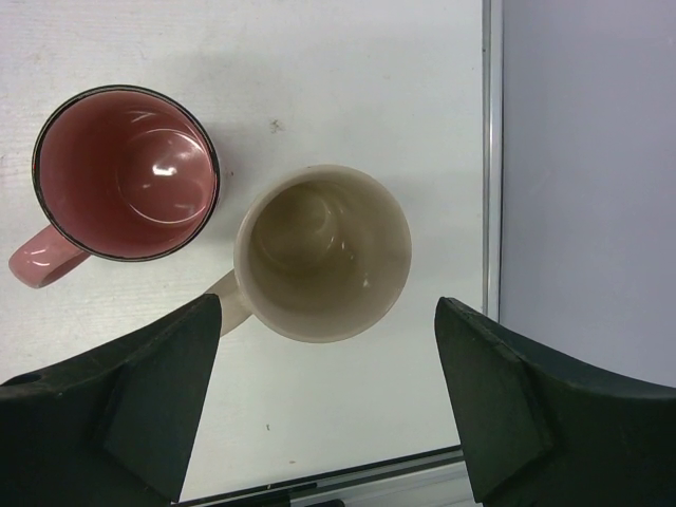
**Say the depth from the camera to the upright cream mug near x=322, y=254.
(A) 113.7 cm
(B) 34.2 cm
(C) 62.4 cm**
B

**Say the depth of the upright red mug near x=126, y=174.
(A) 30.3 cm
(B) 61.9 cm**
A

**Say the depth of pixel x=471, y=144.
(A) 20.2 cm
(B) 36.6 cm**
B

